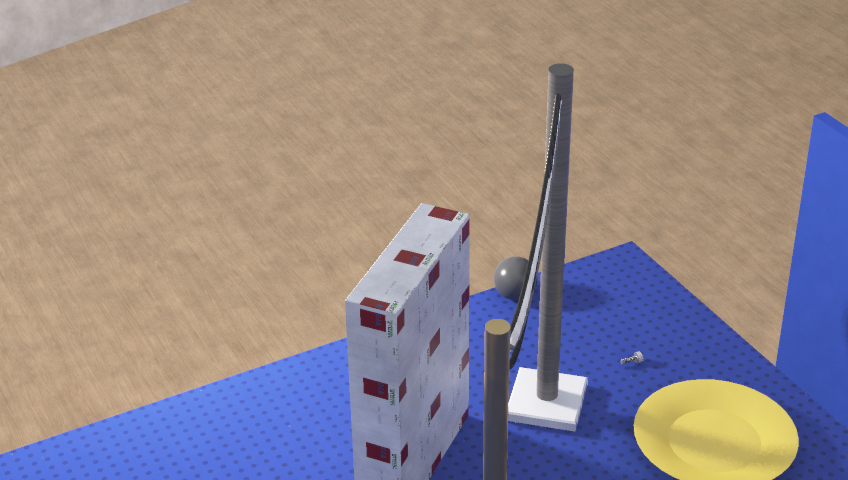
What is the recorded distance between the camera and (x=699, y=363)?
1.878 metres

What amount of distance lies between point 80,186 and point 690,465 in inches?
99.17

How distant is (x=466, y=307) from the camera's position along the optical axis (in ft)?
5.592

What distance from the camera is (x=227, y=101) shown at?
4266 millimetres

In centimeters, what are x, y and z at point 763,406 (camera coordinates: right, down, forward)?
(39.6, 19.4, 179.2)

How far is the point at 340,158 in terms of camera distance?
4.013 m

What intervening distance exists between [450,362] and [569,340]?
0.270 meters

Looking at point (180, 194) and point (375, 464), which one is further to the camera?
point (180, 194)

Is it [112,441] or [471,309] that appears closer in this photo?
[112,441]

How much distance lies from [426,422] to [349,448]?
0.138m

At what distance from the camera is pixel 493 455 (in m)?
1.453

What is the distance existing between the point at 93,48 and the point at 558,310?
3.092 metres

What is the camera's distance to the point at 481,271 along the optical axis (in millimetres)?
3595

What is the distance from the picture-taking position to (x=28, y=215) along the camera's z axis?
3.812m

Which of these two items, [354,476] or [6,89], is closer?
[354,476]

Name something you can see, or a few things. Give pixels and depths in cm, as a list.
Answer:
- box [410, 348]: 156.1 cm

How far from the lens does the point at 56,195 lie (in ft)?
12.747

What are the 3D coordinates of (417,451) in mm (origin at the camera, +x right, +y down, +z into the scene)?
(-7, 228, 1657)
